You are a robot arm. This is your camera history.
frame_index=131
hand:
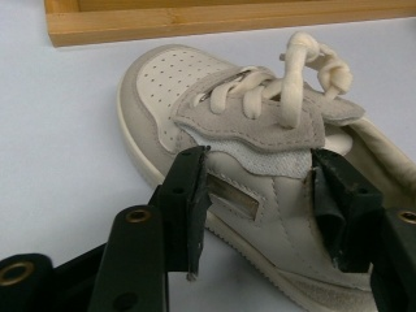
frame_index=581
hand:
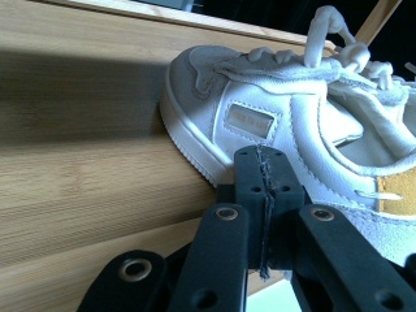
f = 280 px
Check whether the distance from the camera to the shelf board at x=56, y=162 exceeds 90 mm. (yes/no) yes
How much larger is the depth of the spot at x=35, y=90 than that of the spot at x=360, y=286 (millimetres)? ~100 mm
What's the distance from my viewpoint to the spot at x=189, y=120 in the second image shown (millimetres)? ~134 mm
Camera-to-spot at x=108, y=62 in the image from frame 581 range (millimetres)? ~183 mm
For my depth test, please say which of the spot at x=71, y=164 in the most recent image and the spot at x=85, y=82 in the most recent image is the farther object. the spot at x=85, y=82 in the most recent image
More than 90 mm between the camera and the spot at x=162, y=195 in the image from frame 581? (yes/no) yes
